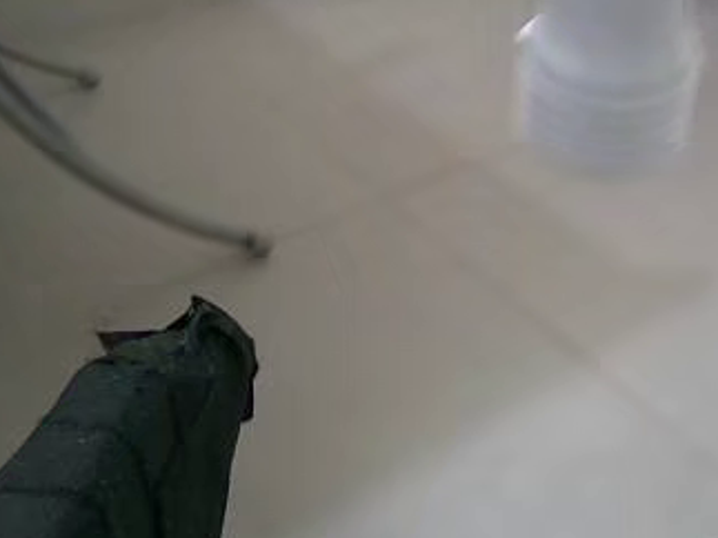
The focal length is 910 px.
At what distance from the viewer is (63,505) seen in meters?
0.067

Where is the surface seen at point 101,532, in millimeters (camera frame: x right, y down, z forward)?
(-19, 19, 69)

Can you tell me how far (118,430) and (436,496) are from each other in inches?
29.51

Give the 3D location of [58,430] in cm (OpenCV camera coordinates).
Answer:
(-2.4, 1.3, 7.6)

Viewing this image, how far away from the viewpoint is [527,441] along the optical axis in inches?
32.98

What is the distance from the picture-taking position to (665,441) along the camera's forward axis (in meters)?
0.838

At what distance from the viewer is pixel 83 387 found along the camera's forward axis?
82 millimetres

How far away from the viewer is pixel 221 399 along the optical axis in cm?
9.5

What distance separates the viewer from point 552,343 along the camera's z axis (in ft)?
3.044

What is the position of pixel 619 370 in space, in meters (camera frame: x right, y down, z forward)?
(0.267, 0.103, 0.903)

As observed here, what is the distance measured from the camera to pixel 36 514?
0.066 meters

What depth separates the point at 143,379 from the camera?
3.29 inches

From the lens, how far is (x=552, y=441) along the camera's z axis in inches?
32.98
